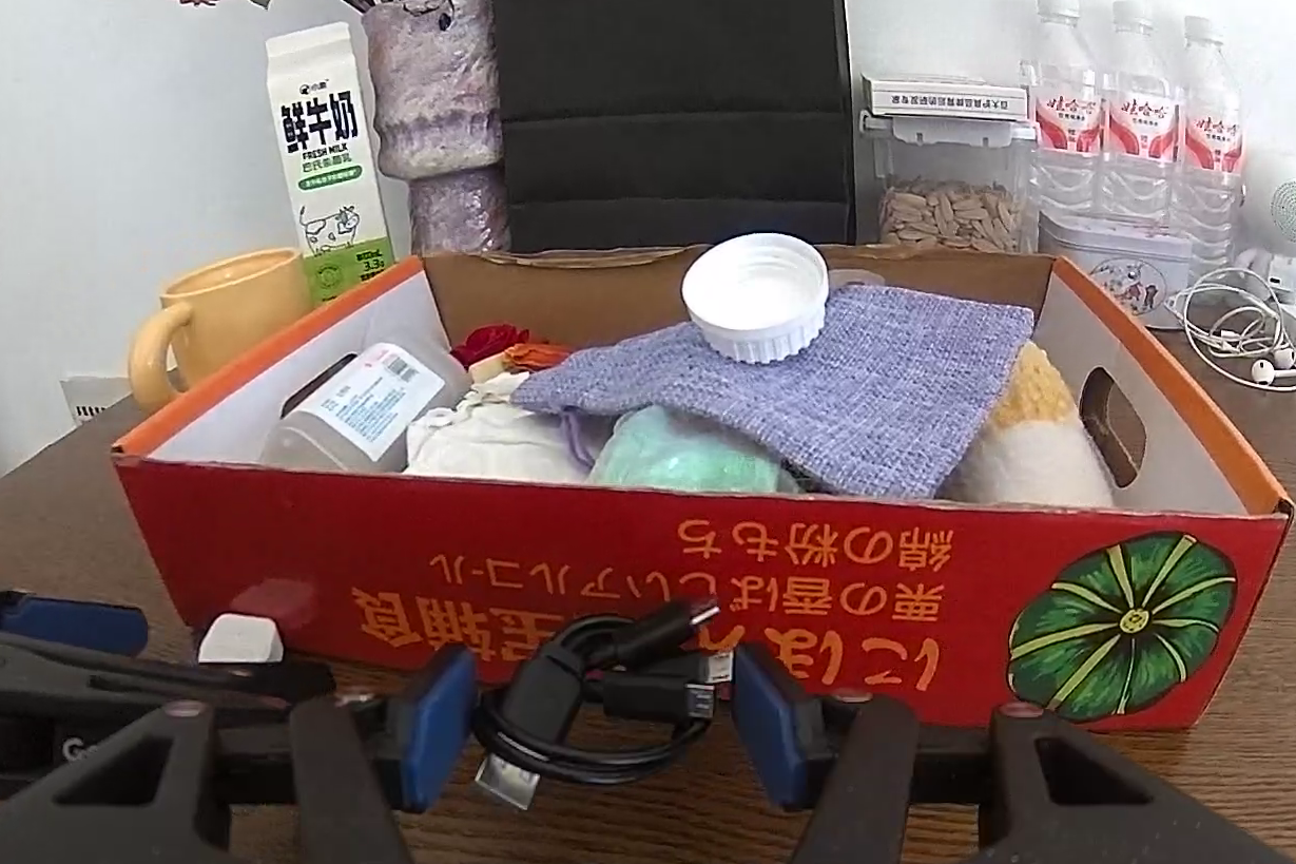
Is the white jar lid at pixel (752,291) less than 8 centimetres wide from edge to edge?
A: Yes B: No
A
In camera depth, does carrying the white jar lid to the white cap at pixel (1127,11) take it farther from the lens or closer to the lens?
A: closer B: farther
B
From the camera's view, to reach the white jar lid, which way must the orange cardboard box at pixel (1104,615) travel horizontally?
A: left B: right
A
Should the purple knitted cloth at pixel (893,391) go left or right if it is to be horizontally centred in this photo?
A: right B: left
B
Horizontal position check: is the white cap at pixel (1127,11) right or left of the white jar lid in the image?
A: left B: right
B
